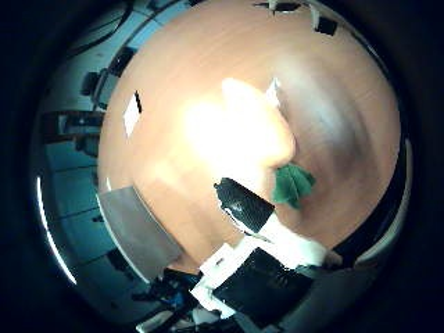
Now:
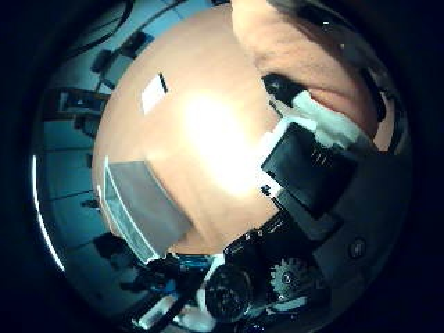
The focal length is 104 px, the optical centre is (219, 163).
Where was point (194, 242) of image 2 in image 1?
[187, 263]
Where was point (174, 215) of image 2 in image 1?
[162, 241]
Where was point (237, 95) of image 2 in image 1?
[206, 105]
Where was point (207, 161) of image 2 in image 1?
[183, 189]
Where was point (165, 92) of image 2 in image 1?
[141, 112]
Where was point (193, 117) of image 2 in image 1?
[164, 139]
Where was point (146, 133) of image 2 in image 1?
[131, 158]
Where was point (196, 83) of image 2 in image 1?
[165, 99]
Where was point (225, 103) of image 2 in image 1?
[193, 118]
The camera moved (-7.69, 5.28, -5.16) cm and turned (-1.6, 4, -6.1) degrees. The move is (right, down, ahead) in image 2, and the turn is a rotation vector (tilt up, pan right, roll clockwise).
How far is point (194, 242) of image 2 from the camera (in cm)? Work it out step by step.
Same point in image 1: (187, 263)
Lens distortion: too large to triangulate
Estimated depth ≈ 33.4 cm
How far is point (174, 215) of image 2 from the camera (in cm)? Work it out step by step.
Same point in image 1: (162, 241)
Lens distortion: too large to triangulate
Estimated depth ≈ 30.0 cm
